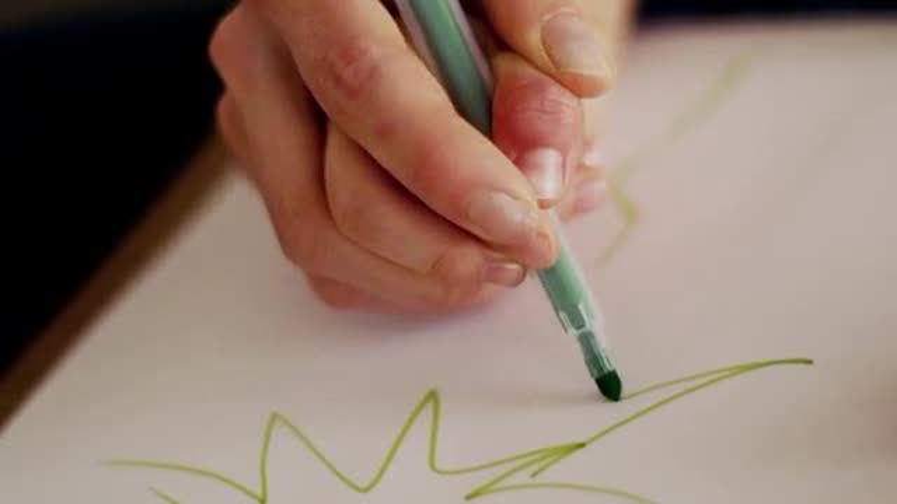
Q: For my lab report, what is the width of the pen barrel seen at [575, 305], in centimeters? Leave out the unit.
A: 0.8
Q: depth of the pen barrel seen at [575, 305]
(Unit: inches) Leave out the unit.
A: 16.2
